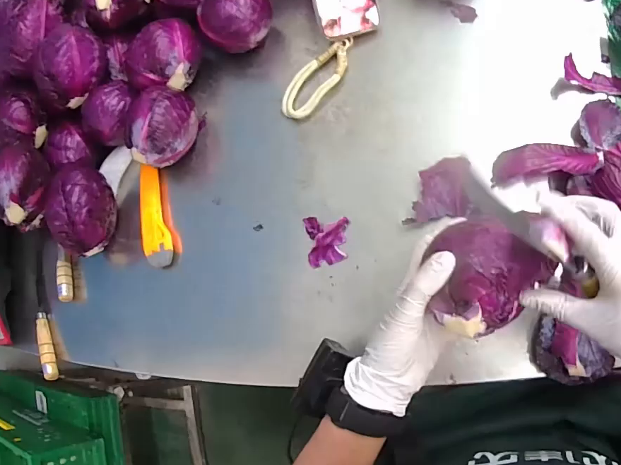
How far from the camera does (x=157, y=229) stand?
0.507m

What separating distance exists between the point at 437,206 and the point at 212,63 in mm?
371

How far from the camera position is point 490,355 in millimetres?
385

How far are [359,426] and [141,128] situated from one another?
0.376 m

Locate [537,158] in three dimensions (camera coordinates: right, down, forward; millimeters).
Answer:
(228, -77, 394)

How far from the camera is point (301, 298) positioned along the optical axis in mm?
456

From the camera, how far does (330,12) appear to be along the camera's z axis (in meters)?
0.483

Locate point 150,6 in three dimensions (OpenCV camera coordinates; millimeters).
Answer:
(-265, -319, 557)

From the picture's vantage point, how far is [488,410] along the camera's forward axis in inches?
15.31

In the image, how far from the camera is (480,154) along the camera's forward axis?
0.422 meters

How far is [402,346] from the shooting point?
30.5 cm

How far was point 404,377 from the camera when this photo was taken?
31.1 cm

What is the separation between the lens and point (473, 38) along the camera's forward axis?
46.4cm

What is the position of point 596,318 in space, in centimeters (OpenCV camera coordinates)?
(18.5, 6.0, 23.7)

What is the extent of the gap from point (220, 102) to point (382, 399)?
1.346 ft

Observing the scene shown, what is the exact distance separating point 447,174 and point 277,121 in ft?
0.701
